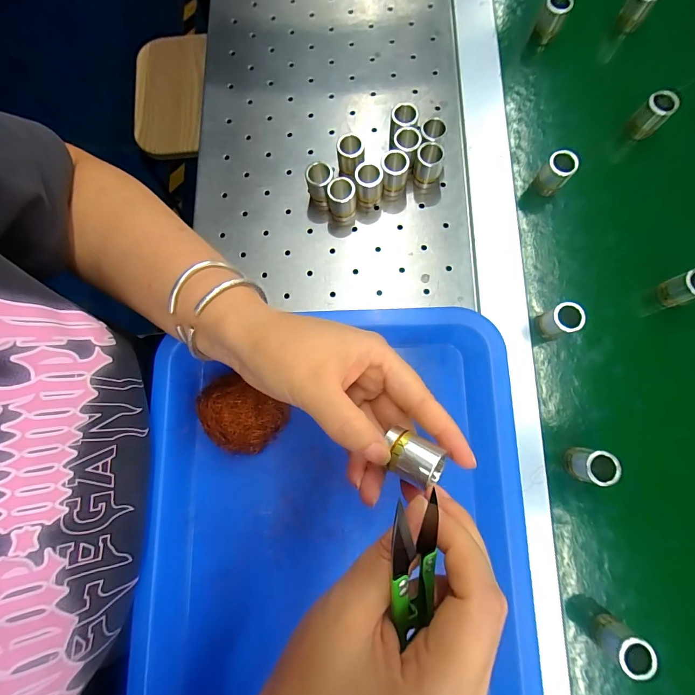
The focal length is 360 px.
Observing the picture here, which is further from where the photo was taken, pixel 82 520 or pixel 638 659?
pixel 638 659

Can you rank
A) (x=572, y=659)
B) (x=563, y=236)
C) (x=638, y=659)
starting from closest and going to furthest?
(x=638, y=659)
(x=572, y=659)
(x=563, y=236)

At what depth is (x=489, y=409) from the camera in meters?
0.282

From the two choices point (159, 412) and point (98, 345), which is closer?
point (98, 345)

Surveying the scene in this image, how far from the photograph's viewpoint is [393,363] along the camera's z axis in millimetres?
193

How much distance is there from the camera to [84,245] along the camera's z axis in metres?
0.239

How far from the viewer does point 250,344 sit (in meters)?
0.194

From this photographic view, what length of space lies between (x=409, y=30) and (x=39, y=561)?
493 mm

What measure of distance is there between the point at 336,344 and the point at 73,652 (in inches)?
8.24

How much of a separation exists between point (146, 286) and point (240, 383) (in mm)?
91

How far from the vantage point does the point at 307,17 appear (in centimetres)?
35.2

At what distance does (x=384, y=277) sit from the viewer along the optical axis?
0.303 meters

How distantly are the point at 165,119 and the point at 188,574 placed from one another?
734 mm

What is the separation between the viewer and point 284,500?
0.872 feet

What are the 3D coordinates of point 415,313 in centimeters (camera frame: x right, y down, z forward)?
(5.0, -2.5, 26.6)

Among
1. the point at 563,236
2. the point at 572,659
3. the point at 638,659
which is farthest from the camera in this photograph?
the point at 563,236

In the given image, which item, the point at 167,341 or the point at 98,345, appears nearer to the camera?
the point at 98,345

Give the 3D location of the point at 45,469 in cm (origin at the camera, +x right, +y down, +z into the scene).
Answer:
(-15.7, 6.4, 18.7)

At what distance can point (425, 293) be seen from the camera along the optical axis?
301 mm

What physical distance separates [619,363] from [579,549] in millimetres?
147

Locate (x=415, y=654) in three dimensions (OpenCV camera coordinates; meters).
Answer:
(0.023, 0.105, 0.123)

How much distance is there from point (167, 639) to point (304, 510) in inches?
4.56

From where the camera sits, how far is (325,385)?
178mm
